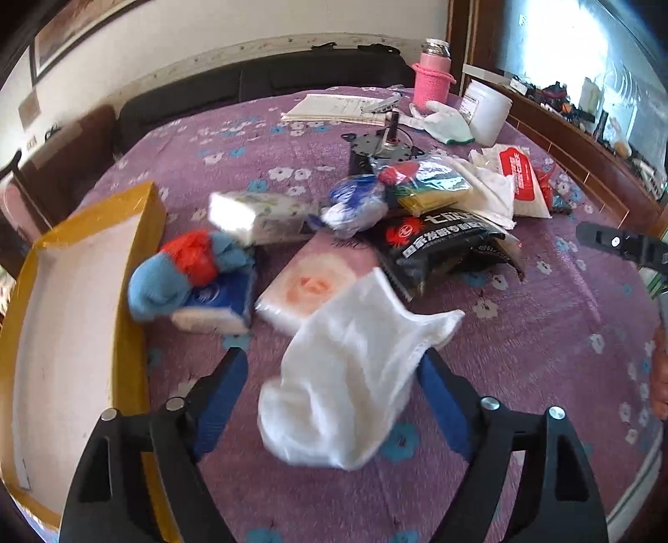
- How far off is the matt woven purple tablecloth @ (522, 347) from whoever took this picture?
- about 144 millimeters
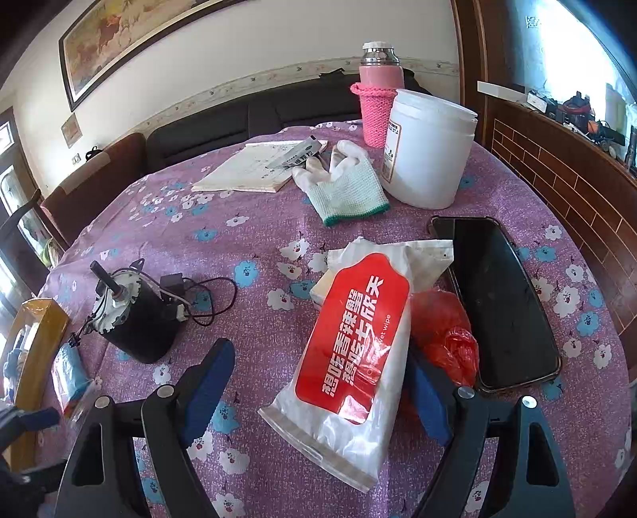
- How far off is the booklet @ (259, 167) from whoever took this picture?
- about 366 millimeters
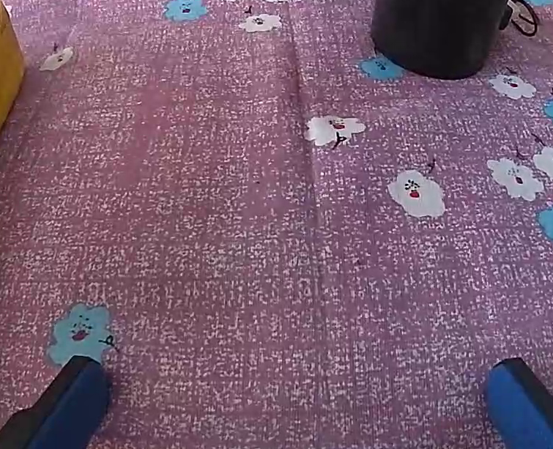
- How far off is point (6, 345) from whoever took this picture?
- about 119 millimeters
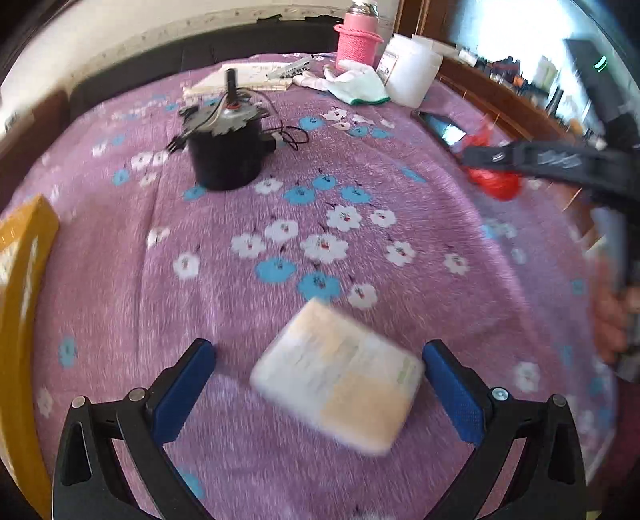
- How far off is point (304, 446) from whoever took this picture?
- about 92 millimeters
